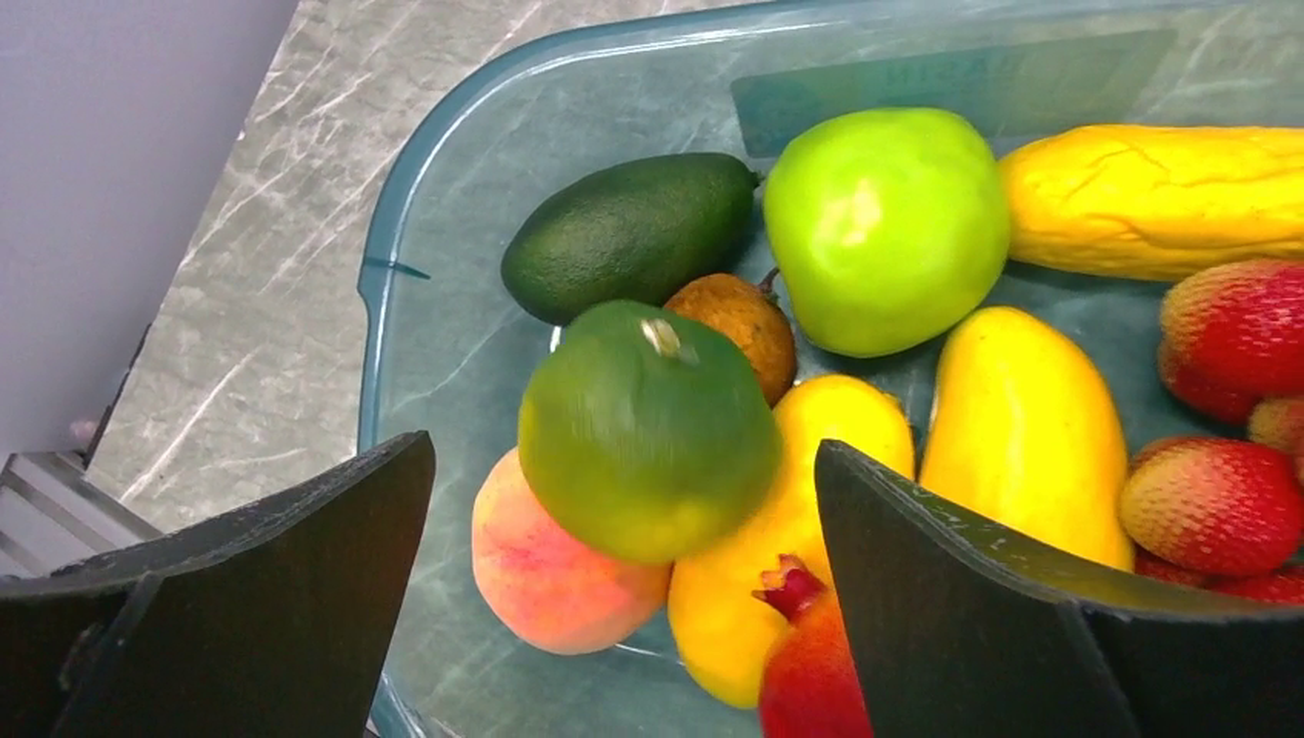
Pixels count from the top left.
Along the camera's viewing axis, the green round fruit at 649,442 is 16.5 cm out.
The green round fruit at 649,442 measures 7.1 cm across.
